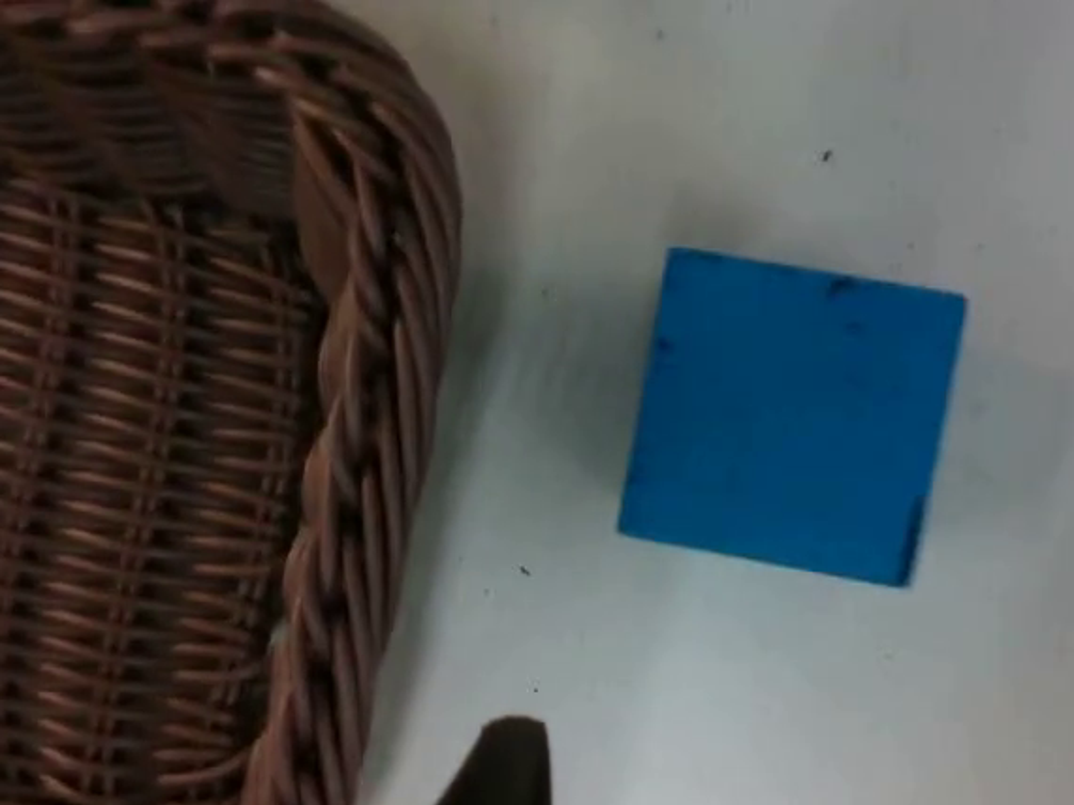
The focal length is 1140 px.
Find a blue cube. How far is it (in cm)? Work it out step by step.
Location: (792, 414)
Opposite edges: (645, 386), (939, 443)
Size in the image = sqrt((939 - 645)^2 + (443 - 386)^2) = 299 px
Physical size ≈ 4.9 cm
Depth = focal length * physical size / size in the image = 1140 * 4.9 / 299 = 18.7 cm
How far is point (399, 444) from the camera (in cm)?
18.1
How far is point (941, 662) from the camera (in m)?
0.238
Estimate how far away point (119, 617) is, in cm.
23.8
